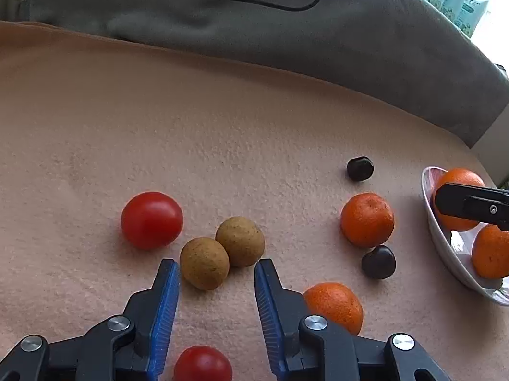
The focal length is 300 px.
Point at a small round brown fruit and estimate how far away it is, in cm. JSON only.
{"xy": [205, 263], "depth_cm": 14.1}
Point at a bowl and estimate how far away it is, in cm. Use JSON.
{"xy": [448, 246], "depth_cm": 18.0}
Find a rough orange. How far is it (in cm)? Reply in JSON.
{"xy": [331, 300], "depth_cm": 12.9}
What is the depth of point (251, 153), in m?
0.24
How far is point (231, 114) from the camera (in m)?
0.26
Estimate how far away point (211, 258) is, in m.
0.14
